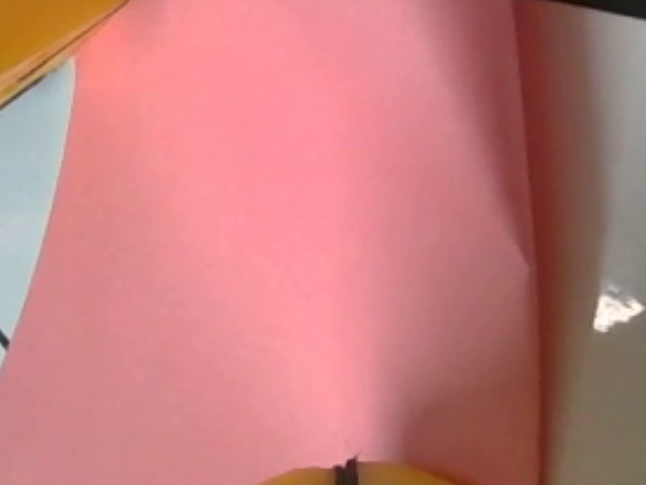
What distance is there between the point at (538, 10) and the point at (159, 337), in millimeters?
approx 83 mm
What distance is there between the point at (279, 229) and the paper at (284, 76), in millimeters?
approx 17 mm
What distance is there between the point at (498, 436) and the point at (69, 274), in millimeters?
approx 96 mm
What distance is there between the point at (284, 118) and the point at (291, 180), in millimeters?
approx 6 mm
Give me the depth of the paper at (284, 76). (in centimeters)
Looks like 9 cm.
